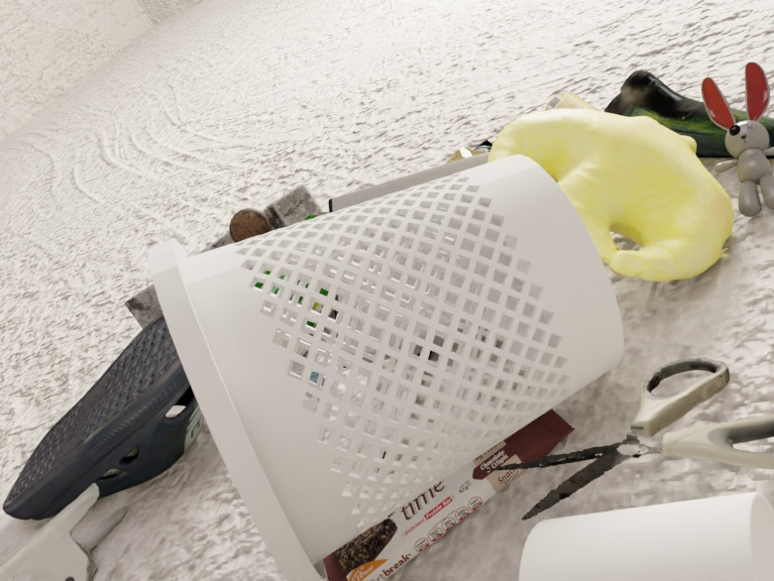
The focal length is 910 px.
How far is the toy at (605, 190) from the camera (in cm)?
60.5
